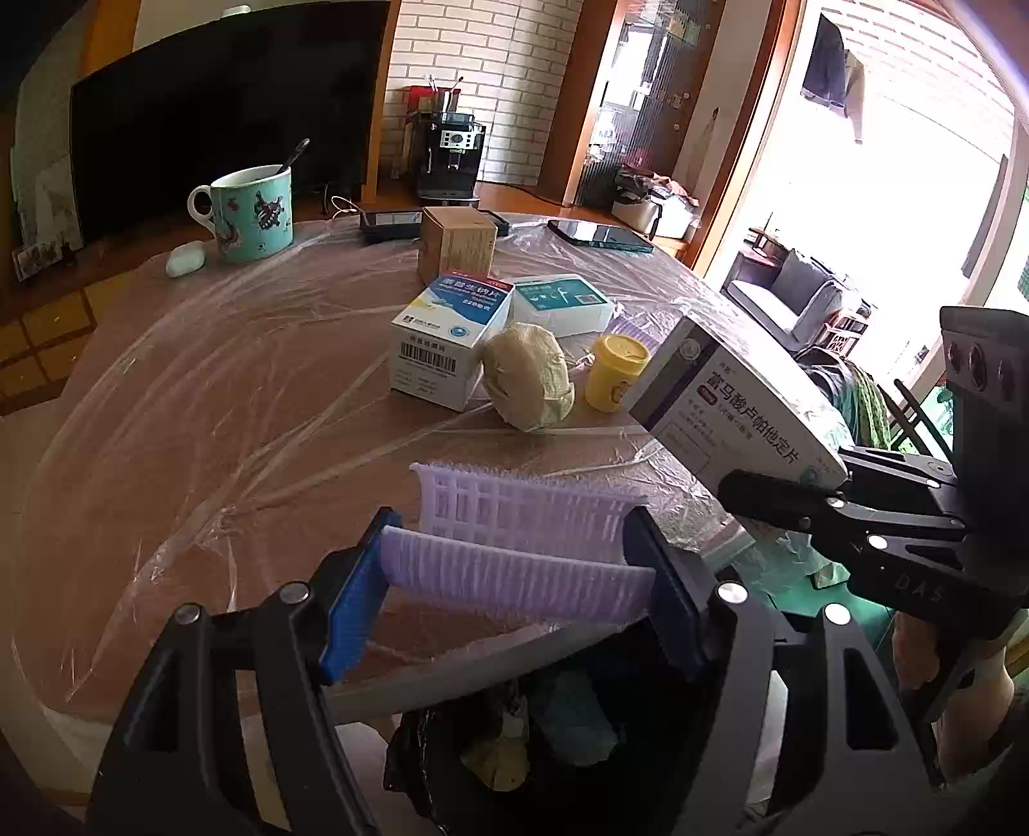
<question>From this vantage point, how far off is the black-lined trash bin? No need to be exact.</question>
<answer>28 cm</answer>
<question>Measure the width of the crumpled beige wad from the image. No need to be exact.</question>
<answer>4 cm</answer>
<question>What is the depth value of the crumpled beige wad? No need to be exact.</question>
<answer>19 cm</answer>
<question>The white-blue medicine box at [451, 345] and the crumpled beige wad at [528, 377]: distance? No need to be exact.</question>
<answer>4 cm</answer>
